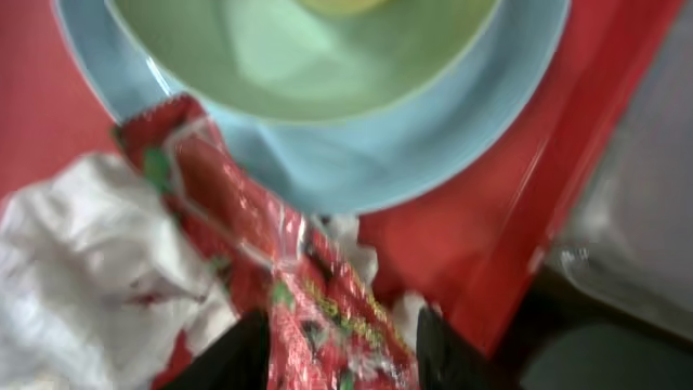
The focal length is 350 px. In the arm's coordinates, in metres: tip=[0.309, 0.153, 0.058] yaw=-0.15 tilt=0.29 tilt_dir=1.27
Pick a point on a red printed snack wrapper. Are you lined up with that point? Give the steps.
Red printed snack wrapper: pixel (340, 351)
Spot straight below the gripper: (339, 284)
Error right in the image ≈ 0.000 m
Error up in the image ≈ -0.023 m
Image right, in the arm's axes = (cos(yaw), sin(yaw)) = (cos(-0.15), sin(-0.15)) = (0.989, -0.149)
Image up, in the arm's axes = (-sin(yaw), cos(yaw)) = (0.149, 0.989)
Move = error right · image right + error up · image up = 0.000 · (0.989, -0.149) + (-0.023) · (0.149, 0.989) = (-0.003, -0.023) m
New position = tip + move = (0.309, 0.153) + (-0.003, -0.023) = (0.306, 0.130) m
Distance to move = √((-0.003)² + (-0.023)²) = 0.023 m
Lined up (within 0.02 m)? 0.023 ≥ 0.02, so no
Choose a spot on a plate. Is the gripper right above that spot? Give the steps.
Plate: pixel (371, 179)
Spot straight below the gripper: (339, 284)
Error right in the image ≈ 0.013 m
Error up in the image ≈ 0.034 m
Image right, in the arm's axes = (cos(yaw), sin(yaw)) = (cos(-0.15), sin(-0.15)) = (0.989, -0.149)
Image up, in the arm's axes = (-sin(yaw), cos(yaw)) = (0.149, 0.989)
Move = error right · image right + error up · image up = 0.013 · (0.989, -0.149) + 0.034 · (0.149, 0.989) = (0.018, 0.032) m
New position = tip + move = (0.309, 0.153) + (0.018, 0.032) = (0.327, 0.185) m
Distance to move = √(0.018² + 0.032²) = 0.037 m
Lined up (within 0.02 m)? 0.037 ≥ 0.02, so no
